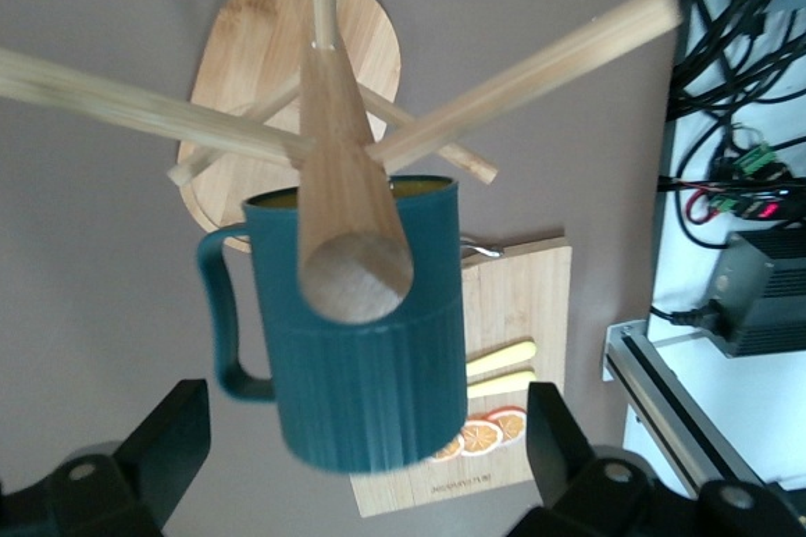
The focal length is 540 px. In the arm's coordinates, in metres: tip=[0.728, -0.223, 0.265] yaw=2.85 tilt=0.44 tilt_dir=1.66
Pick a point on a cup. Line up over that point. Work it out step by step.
Cup: at (367, 394)
Going straight down, the gripper lands at: (367, 409)
Error right in the image ≈ 0.000 m
Error up in the image ≈ 0.005 m
Image right, in the arm's axes = (cos(yaw), sin(yaw)) = (cos(2.85), sin(2.85)) = (-0.958, 0.287)
Image up, in the arm's axes = (-sin(yaw), cos(yaw)) = (-0.287, -0.958)
Move = error right × image right + error up × image up = 0.000 × (-0.958, 0.287) + 0.005 × (-0.287, -0.958) = (-0.001, -0.005) m
Target = tip + move = (0.728, -0.223) + (-0.001, -0.005) = (0.727, -0.228) m
Length of the move = √((-0.001)² + (-0.005)²) = 0.005 m
Lined up before moving (within 0.02 m)? 0.005 < 0.02, so yes
